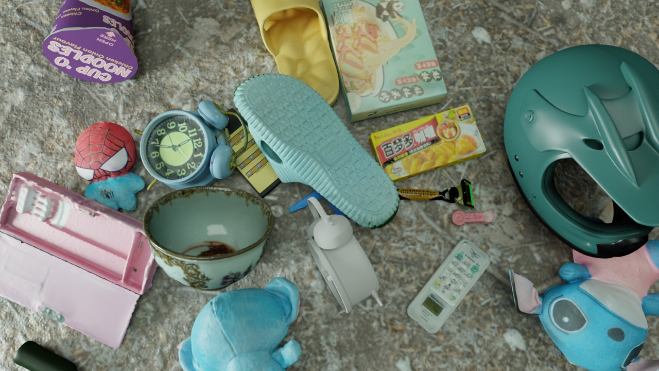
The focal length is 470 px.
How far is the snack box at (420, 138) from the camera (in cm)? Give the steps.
Opposite edges: (377, 160), (478, 129)
Actual span ~ 15.4 cm
Apparent span = sqrt((478 - 377)**2 + (160 - 129)**2) = 106 px
Depth = focal length * actual span / apparent span = 470 * 15.4 / 106 = 68.3 cm
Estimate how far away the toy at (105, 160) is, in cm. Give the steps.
Opposite edges: (110, 122), (111, 208)
Actual span ~ 12.2 cm
Apparent span = sqrt((111 - 110)**2 + (208 - 122)**2) = 86 px
Depth = focal length * actual span / apparent span = 470 * 12.2 / 86 = 66.7 cm
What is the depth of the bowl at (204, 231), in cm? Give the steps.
Opposite edges: (142, 223), (274, 223)
Actual span ~ 17.2 cm
Apparent span = 274 - 142 = 132 px
Depth = focal length * actual span / apparent span = 470 * 17.2 / 132 = 61.2 cm
